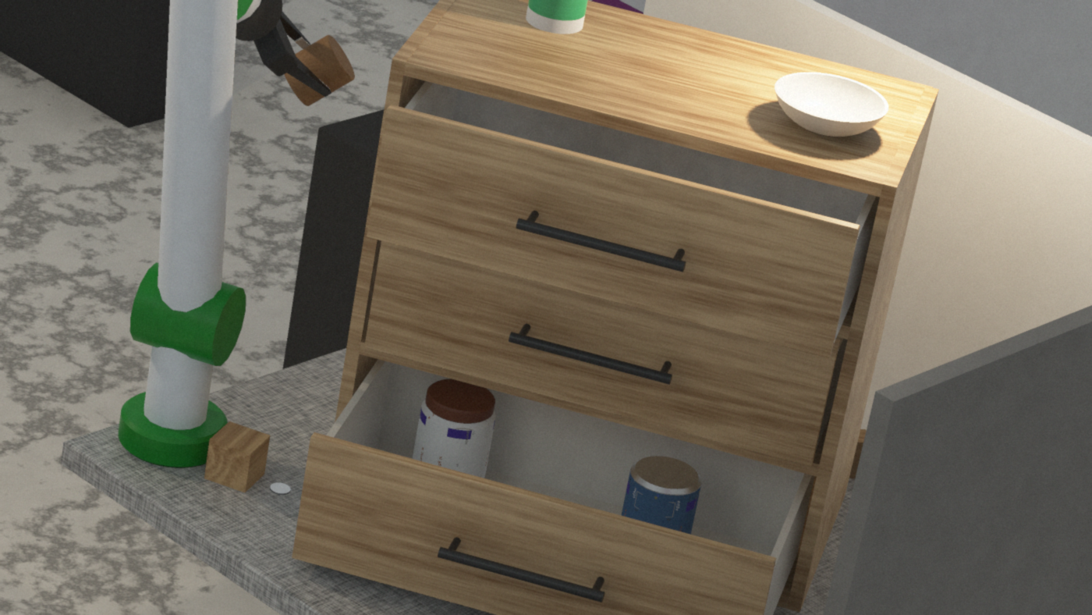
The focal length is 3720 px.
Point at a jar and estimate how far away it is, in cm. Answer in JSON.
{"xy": [455, 427], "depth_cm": 384.1}
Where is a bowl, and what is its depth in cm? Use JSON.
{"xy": [830, 103], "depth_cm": 375.8}
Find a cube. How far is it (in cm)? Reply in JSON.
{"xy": [237, 456], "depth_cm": 385.7}
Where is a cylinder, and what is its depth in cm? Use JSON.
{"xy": [324, 68], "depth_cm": 401.9}
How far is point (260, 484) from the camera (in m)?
3.89
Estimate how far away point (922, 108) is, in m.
3.81
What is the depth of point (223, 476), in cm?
387.2
